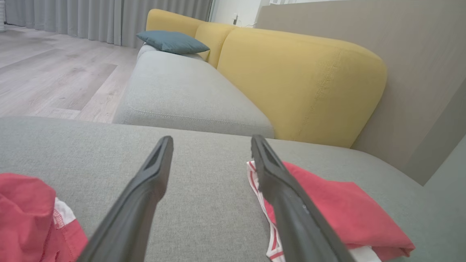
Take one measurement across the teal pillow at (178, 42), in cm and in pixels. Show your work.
Actual span ~ 66.0 cm
Opposite edges: (136, 34), (209, 49)
Apparent span = sqrt((209 - 136)**2 + (49 - 34)**2) = 75 px
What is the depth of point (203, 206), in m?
0.266
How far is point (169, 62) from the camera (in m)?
1.133
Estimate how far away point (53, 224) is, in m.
0.192
